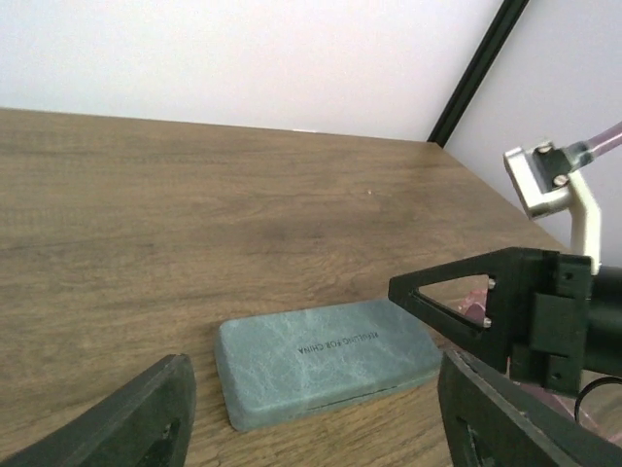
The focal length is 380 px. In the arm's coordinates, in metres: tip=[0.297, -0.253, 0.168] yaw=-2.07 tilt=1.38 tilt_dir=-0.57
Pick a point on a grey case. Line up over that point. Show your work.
Grey case: at (290, 365)
Where the gripper would land: below the picture
Gap right in the picture ≈ 0.025 m
Gap up in the picture ≈ 0.089 m
Picture right, in the arm's axes = (cos(yaw), sin(yaw)) = (cos(-2.07), sin(-2.07)) = (-0.479, -0.878)
Picture up, in the arm's axes = (-sin(yaw), cos(yaw)) = (0.878, -0.479)
Move = gap right * picture right + gap up * picture up = 0.025 * (-0.479, -0.878) + 0.089 * (0.878, -0.479) = (0.066, -0.065) m
New position = tip + move = (0.297, -0.253) + (0.066, -0.065) = (0.363, -0.318) m
Length of the move = sqrt(0.066^2 + (-0.065)^2) = 0.093 m
Lined up before moving (within 0.02 m)? 0.093 >= 0.02, so no
